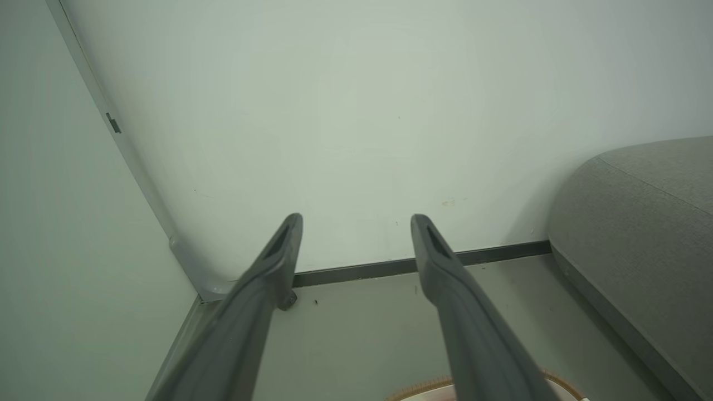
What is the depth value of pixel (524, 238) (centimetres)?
Its depth is about 73.5 cm.
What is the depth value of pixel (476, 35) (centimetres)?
Its depth is about 46.5 cm.
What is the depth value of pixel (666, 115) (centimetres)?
Its depth is about 56.2 cm.
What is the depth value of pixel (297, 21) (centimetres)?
Its depth is about 43.6 cm.
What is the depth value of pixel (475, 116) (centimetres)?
Its depth is about 54.4 cm.
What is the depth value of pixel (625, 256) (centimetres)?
Its depth is about 47.3 cm.
